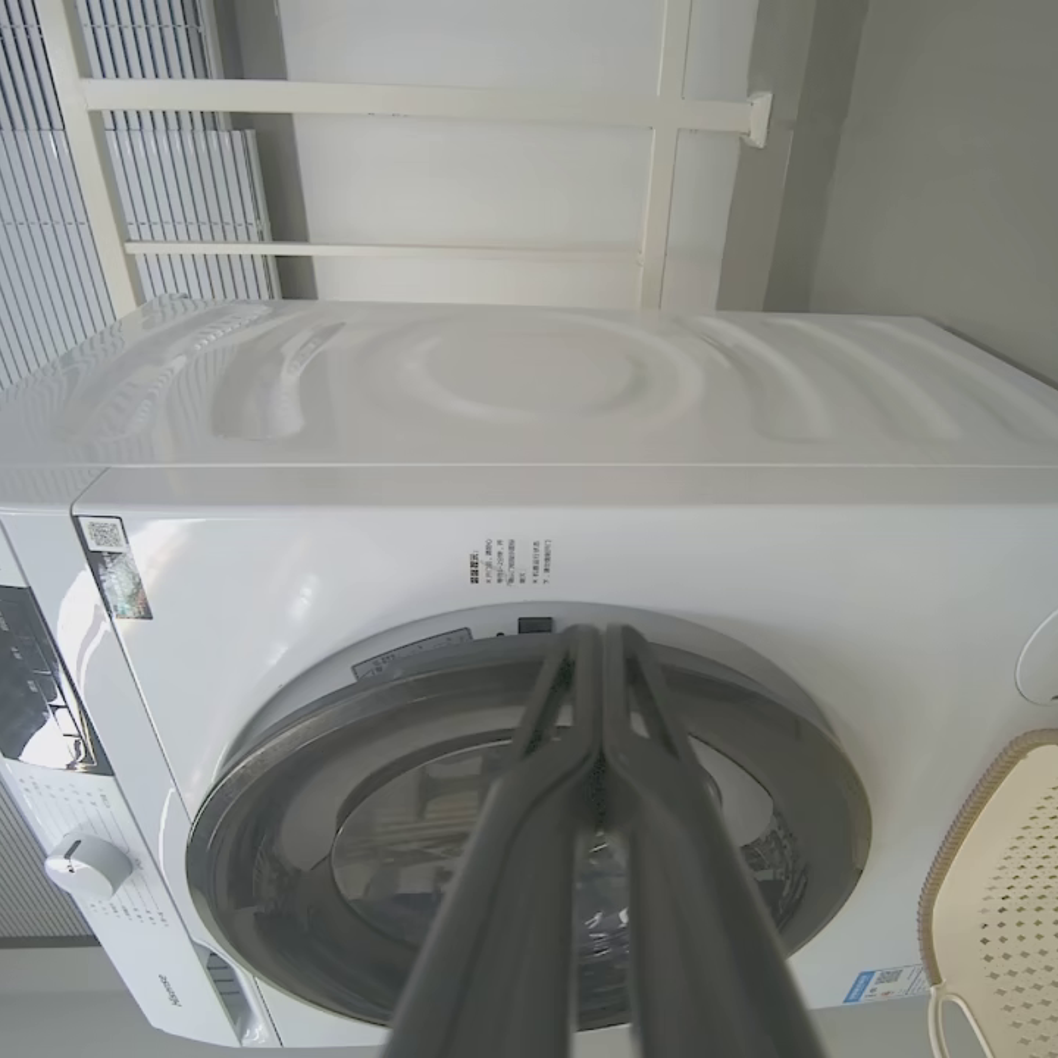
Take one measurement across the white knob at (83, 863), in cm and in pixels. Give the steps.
Physical size ≈ 5.4 cm
Opposite edges: (59, 843), (114, 890)
Size in pixels = √((114 − 59)² + (890 − 843)²) = 72 px
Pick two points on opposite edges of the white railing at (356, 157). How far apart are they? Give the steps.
Physical size ≈ 88.8 cm
Opposite edges: (74, 157), (673, 157)
Size in pixels = 673 − 74 = 599 px
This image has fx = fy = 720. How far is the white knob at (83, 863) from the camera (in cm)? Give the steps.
Depth = focal length × physical size ÷ size in pixels = 720 × 5.4 ÷ 72 = 54.0 cm
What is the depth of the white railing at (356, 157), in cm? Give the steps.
Depth = focal length × physical size ÷ size in pixels = 720 × 88.8 ÷ 599 = 106.7 cm
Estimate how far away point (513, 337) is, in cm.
71.0
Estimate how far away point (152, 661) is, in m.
0.43
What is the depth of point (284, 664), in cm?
44.6
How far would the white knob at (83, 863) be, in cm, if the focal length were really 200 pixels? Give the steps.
Depth = focal length × physical size ÷ size in pixels = 200 × 5.4 ÷ 72 = 15.0 cm
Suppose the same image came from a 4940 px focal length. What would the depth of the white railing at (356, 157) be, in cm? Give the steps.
Depth = focal length × physical size ÷ size in pixels = 4940 × 88.8 ÷ 599 = 732.3 cm
